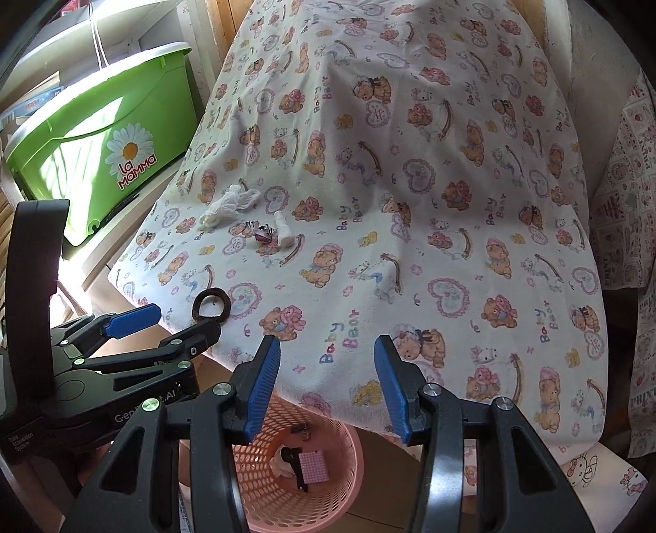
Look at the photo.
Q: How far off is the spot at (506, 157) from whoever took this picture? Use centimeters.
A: Approximately 19.4 cm.
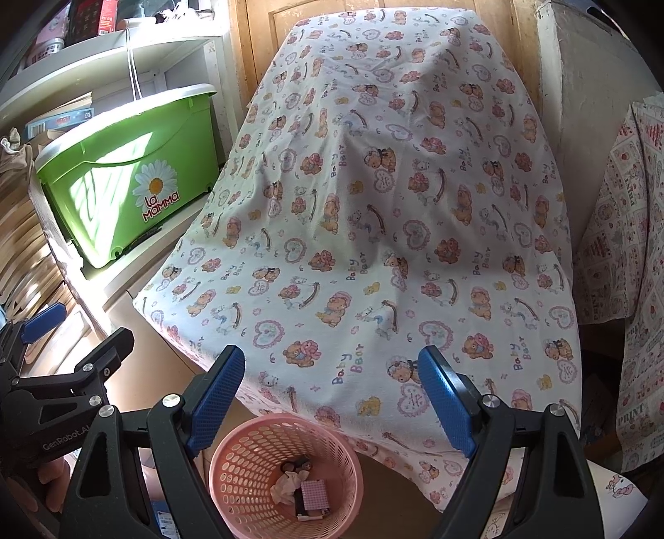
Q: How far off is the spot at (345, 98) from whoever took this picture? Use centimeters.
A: Approximately 28.0 cm.
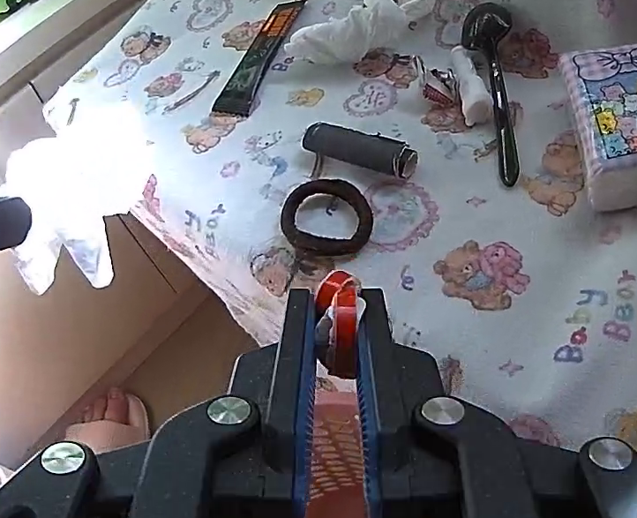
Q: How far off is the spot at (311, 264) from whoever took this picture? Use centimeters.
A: Approximately 21.0 cm.
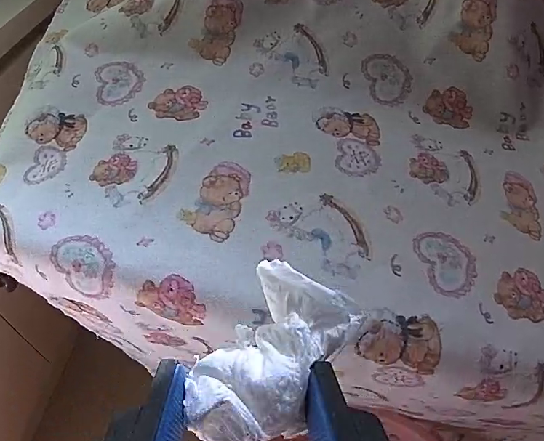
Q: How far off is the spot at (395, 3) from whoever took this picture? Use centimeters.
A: Approximately 26.1 cm.
